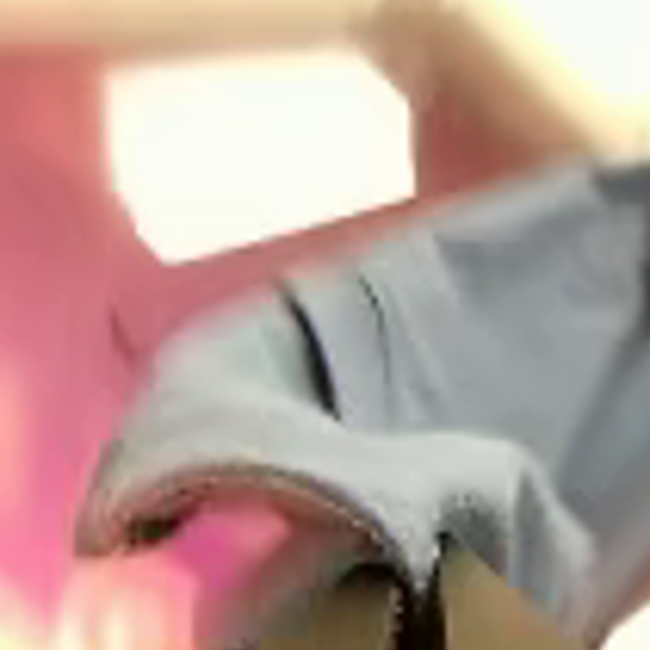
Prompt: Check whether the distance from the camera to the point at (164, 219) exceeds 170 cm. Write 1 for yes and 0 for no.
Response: 0

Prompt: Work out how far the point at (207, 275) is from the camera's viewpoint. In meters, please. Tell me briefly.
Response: From where the picture was taken, the point at (207, 275) is about 0.998 m away.

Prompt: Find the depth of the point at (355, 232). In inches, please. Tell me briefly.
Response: Relative to the camera, the point at (355, 232) sits at a depth of 43.7 in.

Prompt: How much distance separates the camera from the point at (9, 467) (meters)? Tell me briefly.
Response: The range from the camera to the point at (9, 467) is 0.817 m.

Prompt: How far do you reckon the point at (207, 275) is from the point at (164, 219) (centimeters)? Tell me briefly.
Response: Taking depth into account, the point at (207, 275) and the point at (164, 219) are 5.9 cm apart.

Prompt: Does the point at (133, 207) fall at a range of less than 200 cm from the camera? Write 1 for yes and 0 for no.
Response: 1

